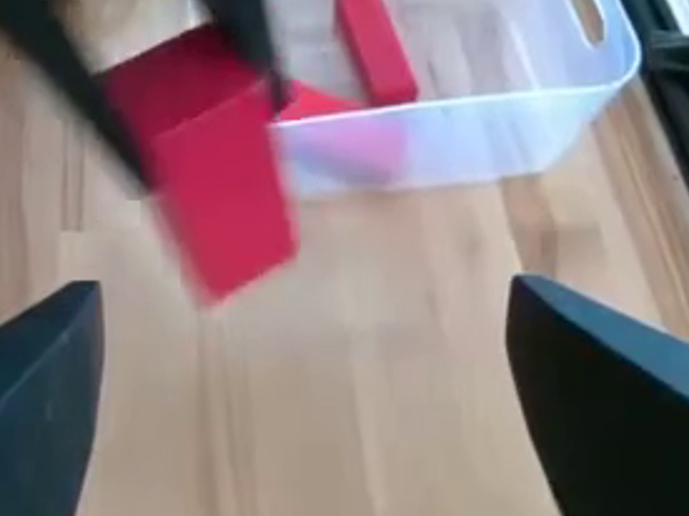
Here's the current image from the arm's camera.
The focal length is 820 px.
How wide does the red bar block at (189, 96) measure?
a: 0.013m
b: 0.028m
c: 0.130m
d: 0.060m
b: 0.028m
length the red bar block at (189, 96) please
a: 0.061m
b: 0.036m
a: 0.061m
